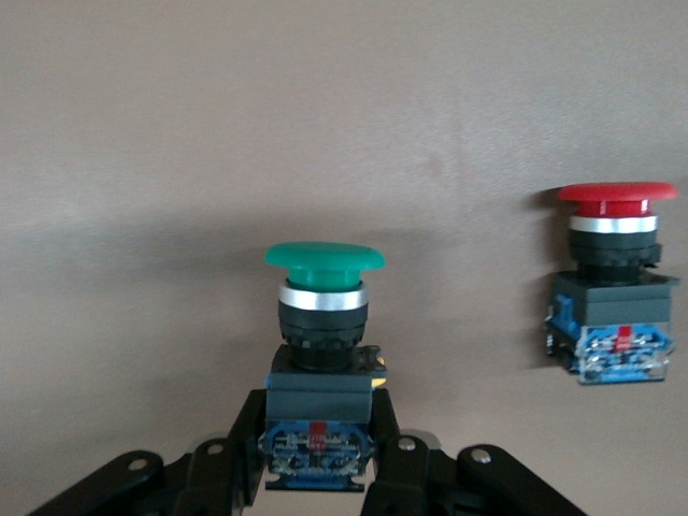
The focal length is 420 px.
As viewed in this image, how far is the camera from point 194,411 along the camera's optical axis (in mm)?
189

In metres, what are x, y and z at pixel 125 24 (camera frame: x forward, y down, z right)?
(0.166, -0.095, -0.089)

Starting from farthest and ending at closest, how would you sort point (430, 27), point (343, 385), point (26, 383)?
point (26, 383)
point (430, 27)
point (343, 385)

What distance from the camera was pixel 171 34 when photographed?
0.548ft

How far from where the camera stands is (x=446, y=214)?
177mm

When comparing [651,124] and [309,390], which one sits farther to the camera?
[651,124]

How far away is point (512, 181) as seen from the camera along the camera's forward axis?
6.89 inches

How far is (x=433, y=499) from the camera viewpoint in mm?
105

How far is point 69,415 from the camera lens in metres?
0.189

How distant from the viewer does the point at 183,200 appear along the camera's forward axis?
17.6 cm

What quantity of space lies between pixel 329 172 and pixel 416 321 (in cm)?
7.5

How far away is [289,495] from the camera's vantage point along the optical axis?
19.5cm

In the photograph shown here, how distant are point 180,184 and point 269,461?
11.5 centimetres

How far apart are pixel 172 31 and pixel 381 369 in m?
0.156

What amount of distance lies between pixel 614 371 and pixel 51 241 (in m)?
0.237

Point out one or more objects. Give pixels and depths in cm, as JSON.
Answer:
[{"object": "red button", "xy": [613, 286], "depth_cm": 15.4}]

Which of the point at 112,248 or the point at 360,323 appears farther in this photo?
the point at 112,248

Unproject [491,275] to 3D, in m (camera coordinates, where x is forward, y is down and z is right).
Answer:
(0.180, 0.007, 0.063)
